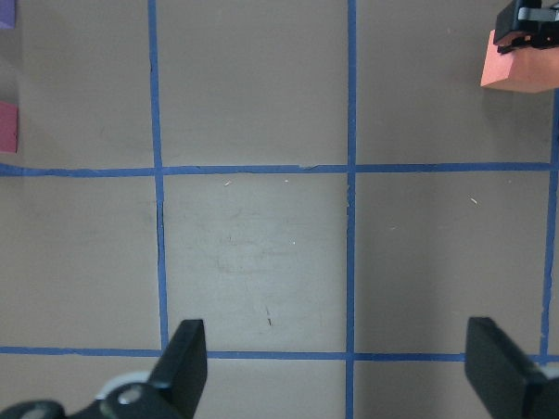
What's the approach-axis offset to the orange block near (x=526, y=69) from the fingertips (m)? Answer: 0.310 m
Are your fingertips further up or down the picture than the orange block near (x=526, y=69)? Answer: Down
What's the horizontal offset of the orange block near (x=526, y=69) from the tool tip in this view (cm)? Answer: Right by 20.3 cm
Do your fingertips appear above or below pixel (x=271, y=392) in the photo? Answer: Above
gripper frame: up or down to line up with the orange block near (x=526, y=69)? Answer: Up
